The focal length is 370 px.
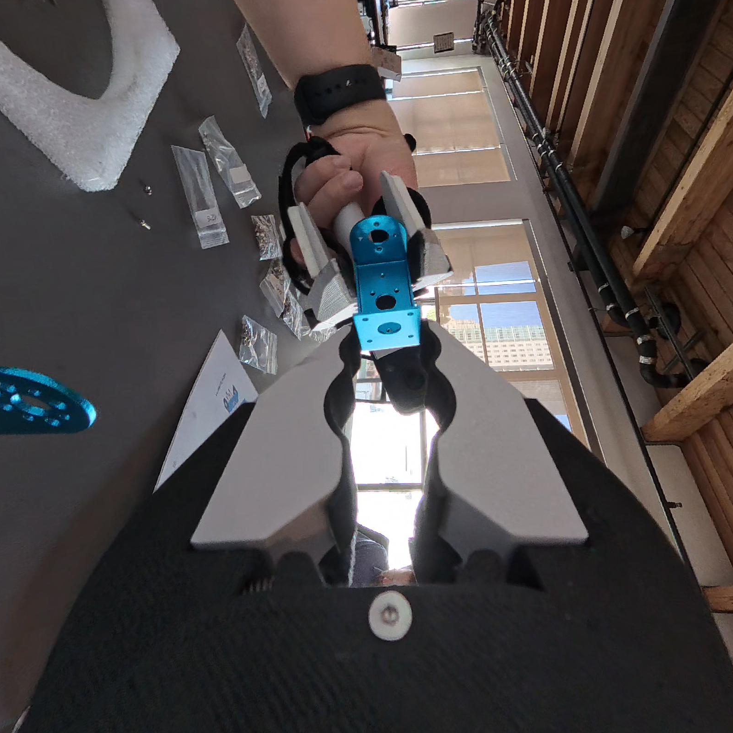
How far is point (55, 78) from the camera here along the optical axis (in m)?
0.163

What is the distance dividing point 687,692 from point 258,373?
1.081 feet

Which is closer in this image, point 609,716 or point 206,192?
point 609,716

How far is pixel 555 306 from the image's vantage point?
13.484ft

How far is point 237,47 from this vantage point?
12.63 inches

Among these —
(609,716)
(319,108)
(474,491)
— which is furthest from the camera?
(319,108)

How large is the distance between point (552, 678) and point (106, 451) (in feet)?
0.654

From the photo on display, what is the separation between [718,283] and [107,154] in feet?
12.054

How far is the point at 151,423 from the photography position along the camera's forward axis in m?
0.212

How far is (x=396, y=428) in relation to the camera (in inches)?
156.10

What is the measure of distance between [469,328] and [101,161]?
14.735ft

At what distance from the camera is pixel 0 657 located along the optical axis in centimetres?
14.1

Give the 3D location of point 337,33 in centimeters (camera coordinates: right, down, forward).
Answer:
(-1.7, -21.3, 23.3)

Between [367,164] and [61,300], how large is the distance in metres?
0.185

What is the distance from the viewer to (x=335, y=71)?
24.2 centimetres

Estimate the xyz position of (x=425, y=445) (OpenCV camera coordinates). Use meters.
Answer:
(0.637, 0.803, 3.819)

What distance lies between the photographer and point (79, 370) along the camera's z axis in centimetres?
17.2

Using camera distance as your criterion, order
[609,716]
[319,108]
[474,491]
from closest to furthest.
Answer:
1. [609,716]
2. [474,491]
3. [319,108]

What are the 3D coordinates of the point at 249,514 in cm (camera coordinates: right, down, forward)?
(-2.1, 2.7, 7.0)

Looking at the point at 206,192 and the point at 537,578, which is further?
the point at 206,192

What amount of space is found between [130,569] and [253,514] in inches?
0.76

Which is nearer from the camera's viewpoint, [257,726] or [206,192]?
[257,726]

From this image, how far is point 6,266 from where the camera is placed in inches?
5.70
